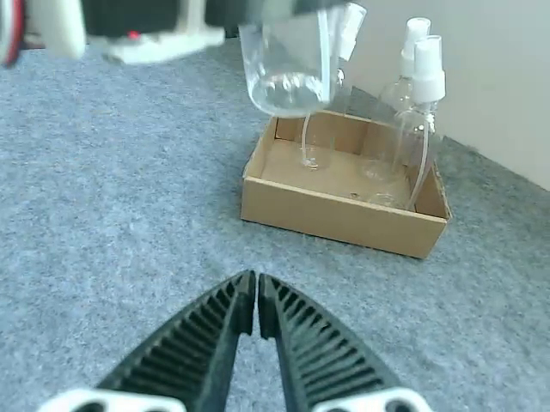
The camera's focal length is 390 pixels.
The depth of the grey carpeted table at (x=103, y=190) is 31.3 cm.
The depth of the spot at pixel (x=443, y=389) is 22.3 cm.
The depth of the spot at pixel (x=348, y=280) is 27.7 cm.
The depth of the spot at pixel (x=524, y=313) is 27.6 cm.
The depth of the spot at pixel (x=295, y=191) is 28.2 cm.
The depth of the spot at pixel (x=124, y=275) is 25.1 cm.
